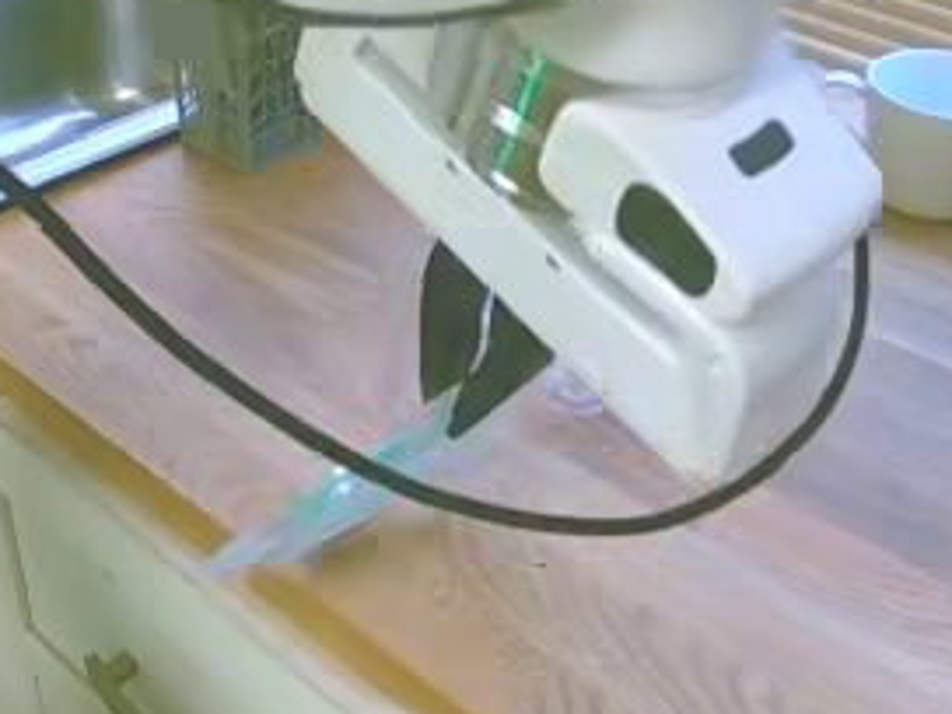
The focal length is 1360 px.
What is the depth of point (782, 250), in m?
0.339
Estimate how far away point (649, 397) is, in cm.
39.4
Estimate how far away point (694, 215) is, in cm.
33.4
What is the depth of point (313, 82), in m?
0.465
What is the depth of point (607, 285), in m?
0.393
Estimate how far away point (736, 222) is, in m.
0.337
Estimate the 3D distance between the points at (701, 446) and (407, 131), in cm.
13.3
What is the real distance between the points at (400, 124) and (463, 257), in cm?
4.7
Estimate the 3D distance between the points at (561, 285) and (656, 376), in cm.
3.9
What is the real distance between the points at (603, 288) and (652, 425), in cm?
4.3
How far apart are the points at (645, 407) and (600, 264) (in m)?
0.045
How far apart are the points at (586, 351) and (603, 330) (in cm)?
1.3
